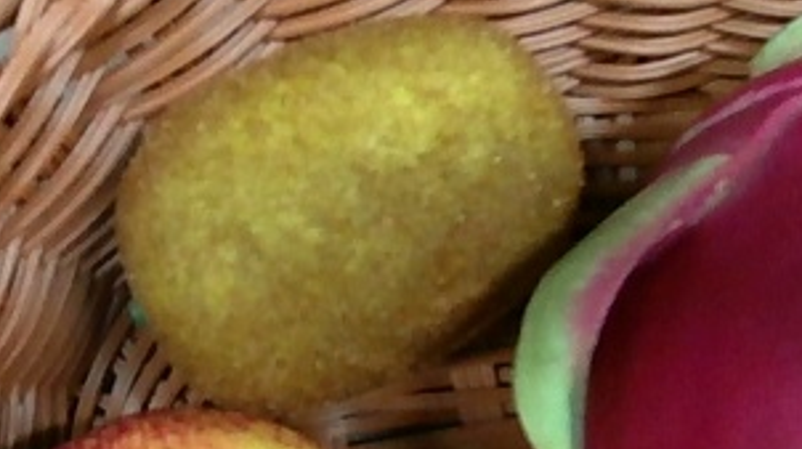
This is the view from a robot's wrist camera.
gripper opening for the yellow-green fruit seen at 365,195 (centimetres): 6
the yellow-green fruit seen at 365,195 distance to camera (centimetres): 13
